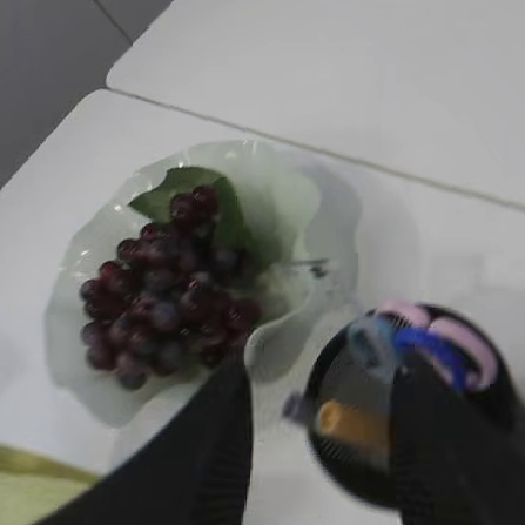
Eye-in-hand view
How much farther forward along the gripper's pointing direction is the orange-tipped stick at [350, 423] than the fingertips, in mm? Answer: 63mm
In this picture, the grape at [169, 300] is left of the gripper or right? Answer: left
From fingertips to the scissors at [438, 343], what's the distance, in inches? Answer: 3.7in
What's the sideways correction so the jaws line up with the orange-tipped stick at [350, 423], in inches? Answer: 0.5in right
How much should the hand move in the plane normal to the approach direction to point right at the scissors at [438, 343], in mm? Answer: 44mm right and 43mm down
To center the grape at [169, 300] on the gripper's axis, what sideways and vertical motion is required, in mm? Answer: 88mm left and 104mm down
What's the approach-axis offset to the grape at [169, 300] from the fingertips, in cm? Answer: 21.7cm
